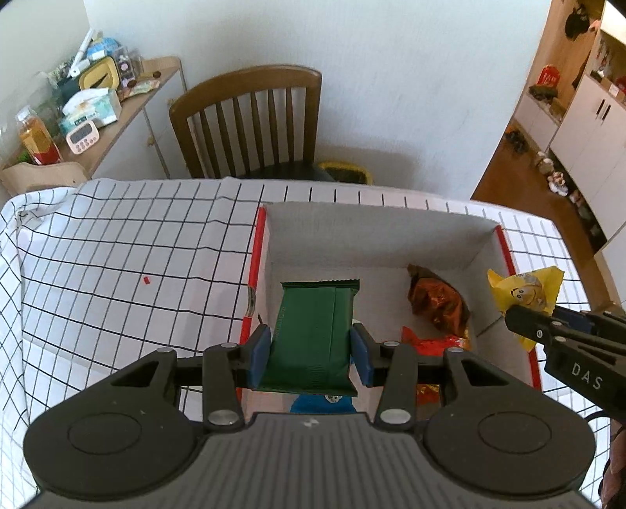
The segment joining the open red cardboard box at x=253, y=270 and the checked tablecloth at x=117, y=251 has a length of 11 inches.
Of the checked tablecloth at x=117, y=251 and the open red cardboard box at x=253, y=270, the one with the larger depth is the checked tablecloth.
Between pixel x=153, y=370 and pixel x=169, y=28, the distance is 43 inches.
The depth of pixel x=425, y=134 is 41 inches.
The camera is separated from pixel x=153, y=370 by 3 inches.
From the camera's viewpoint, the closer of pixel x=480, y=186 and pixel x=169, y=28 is pixel x=169, y=28.
